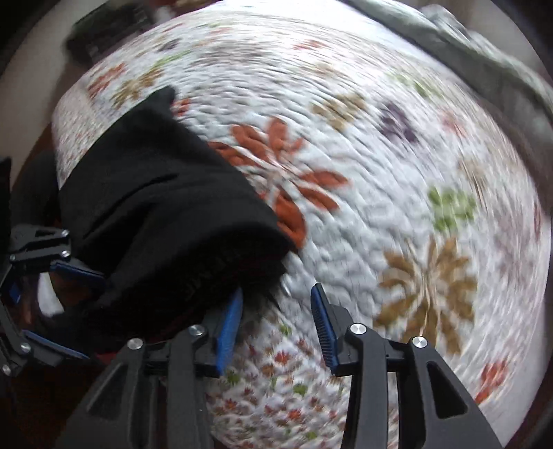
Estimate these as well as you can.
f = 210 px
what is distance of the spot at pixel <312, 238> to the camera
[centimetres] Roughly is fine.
18 cm
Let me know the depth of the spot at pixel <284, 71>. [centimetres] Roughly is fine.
26 cm
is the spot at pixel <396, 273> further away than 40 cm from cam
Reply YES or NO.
NO
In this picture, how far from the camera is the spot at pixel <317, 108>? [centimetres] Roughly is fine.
22 cm
